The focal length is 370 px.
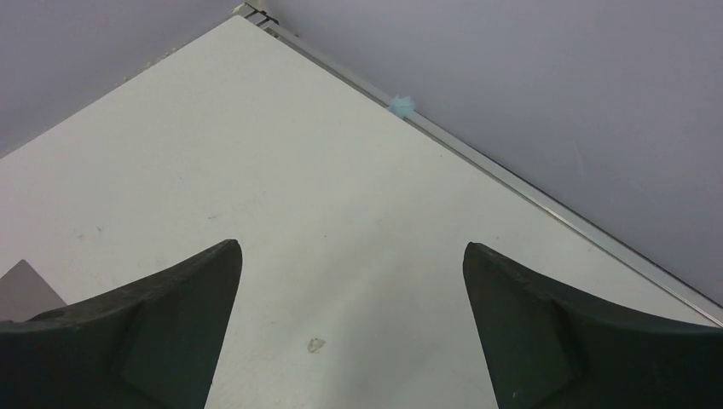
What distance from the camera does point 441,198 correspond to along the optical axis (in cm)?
28.7

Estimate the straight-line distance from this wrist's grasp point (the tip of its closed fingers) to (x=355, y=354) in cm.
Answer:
11.7

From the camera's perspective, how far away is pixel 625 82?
0.213m

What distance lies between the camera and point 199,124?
1.224 feet

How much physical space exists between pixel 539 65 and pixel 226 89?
0.304m

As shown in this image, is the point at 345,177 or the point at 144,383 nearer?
the point at 144,383

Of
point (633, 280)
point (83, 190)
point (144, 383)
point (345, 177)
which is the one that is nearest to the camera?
point (144, 383)

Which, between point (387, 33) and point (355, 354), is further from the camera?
point (387, 33)

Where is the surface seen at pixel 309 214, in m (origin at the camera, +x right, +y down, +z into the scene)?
(-0.039, 0.008, 0.298)

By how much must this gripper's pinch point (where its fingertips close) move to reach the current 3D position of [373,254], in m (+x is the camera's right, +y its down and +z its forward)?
(0.013, 0.019, 0.122)

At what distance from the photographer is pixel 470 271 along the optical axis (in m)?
0.142

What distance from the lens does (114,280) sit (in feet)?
0.955

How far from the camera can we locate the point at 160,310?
89mm

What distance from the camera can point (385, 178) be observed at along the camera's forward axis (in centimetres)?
30.5

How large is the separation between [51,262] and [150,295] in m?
0.308

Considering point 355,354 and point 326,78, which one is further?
point 326,78

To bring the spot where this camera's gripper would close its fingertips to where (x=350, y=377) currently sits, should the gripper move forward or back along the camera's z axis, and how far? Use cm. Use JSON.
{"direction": "forward", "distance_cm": 8.1}

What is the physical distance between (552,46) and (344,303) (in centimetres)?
21.7

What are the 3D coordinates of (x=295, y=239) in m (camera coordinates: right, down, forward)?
(-0.049, 0.028, 0.287)

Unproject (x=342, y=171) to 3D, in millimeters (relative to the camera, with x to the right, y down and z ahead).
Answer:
(-14, -27, 316)

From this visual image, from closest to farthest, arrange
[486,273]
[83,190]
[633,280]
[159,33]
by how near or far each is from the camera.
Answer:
[486,273]
[633,280]
[83,190]
[159,33]

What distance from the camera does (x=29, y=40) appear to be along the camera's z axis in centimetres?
37.7

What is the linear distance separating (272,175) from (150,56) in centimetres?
28.0

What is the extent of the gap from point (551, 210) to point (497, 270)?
186 mm

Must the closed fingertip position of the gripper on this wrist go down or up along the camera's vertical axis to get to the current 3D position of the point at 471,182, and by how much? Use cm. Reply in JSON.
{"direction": "up", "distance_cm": 3.5}

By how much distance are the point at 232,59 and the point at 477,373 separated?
1.310ft

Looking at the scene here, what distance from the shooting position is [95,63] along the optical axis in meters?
0.426
